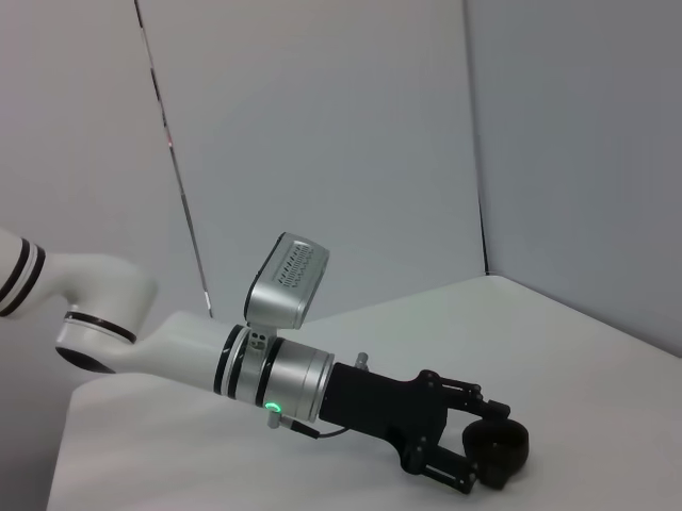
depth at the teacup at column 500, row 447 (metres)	0.494
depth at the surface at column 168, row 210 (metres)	0.786
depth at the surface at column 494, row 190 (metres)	0.883
